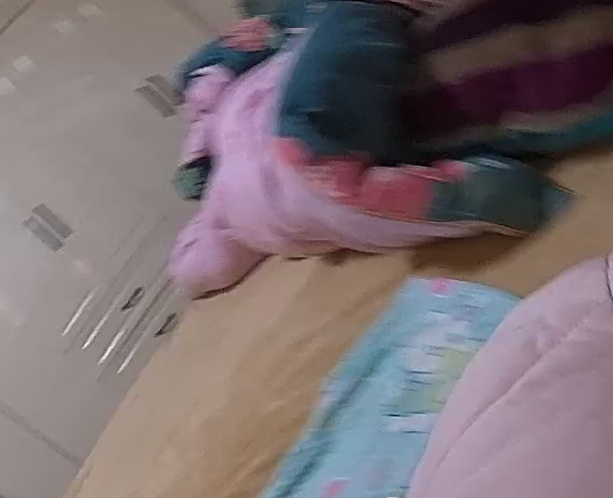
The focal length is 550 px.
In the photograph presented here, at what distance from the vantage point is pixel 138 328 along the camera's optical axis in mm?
2497

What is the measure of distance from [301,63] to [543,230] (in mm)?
253

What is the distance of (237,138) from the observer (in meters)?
0.708

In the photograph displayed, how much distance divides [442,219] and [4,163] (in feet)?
8.117

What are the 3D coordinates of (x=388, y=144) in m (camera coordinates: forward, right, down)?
(0.459, 0.066, -0.089)

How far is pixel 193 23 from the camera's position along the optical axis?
8.516ft

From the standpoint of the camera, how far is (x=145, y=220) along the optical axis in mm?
2523

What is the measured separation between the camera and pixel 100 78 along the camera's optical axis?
2454 mm

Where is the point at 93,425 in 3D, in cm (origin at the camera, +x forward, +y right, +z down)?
(239.7, -105.2, 76.1)

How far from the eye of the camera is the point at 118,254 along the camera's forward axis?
2.480 meters

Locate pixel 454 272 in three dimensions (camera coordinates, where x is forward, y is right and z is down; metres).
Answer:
(0.448, 0.123, 0.019)

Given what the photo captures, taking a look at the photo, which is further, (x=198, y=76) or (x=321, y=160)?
(x=198, y=76)

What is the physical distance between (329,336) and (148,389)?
2.851 feet

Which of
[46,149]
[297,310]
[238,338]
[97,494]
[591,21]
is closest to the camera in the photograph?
[591,21]

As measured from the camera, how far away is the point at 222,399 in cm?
74.0

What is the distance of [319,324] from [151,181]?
2.096 metres

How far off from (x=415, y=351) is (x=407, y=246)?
0.183 metres

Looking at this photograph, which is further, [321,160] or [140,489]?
[140,489]

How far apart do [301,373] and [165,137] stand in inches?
87.13

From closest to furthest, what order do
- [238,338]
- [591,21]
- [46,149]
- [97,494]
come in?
[591,21]
[238,338]
[97,494]
[46,149]

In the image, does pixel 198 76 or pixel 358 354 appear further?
pixel 198 76

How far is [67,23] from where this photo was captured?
2.393 m

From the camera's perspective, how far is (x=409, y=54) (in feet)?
1.598
